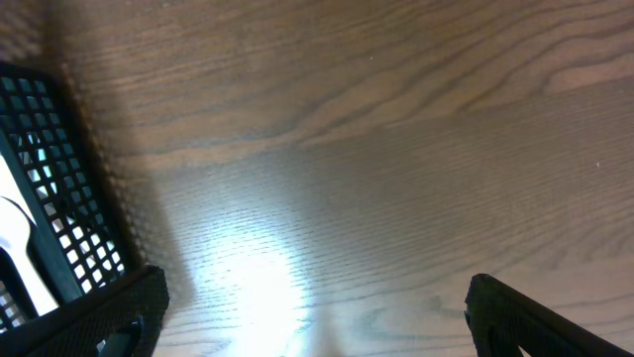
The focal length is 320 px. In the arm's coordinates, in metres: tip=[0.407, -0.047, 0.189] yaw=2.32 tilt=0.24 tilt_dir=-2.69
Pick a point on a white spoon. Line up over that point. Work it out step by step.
White spoon: at (43, 302)
Where the gripper would land: (298, 172)
Gap right in the image ≈ -0.239 m
Gap up in the image ≈ -0.122 m
Image right, in the arm's axes = (cos(yaw), sin(yaw)) = (cos(2.32), sin(2.32)) = (-0.681, 0.732)
Image up, in the arm's axes = (-sin(yaw), cos(yaw)) = (-0.732, -0.681)
Move = gap right × image right + gap up × image up = -0.239 × (-0.681, 0.732) + (-0.122) × (-0.732, -0.681) = (0.252, -0.092) m
Goal = tip + move = (0.407, -0.047) + (0.252, -0.092) = (0.659, -0.139) m
Length of the move = √(0.252² + (-0.092)²) = 0.268 m
Lined up already (within 0.02 m)? 0.268 ≥ 0.02, so no
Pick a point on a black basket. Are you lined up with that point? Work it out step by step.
Black basket: at (80, 249)
Where the gripper would land: (298, 172)
Gap right in the image ≈ -0.168 m
Gap up in the image ≈ -0.050 m
Image right, in the arm's axes = (cos(yaw), sin(yaw)) = (cos(2.32), sin(2.32)) = (-0.681, 0.732)
Image up, in the arm's axes = (-sin(yaw), cos(yaw)) = (-0.732, -0.681)
Move = gap right × image right + gap up × image up = -0.168 × (-0.681, 0.732) + (-0.050) × (-0.732, -0.681) = (0.151, -0.089) m
Goal = tip + move = (0.407, -0.047) + (0.151, -0.089) = (0.558, -0.136) m
Length of the move = √(0.151² + (-0.089)²) = 0.175 m
Lined up (within 0.02 m)? 0.175 ≥ 0.02, so no
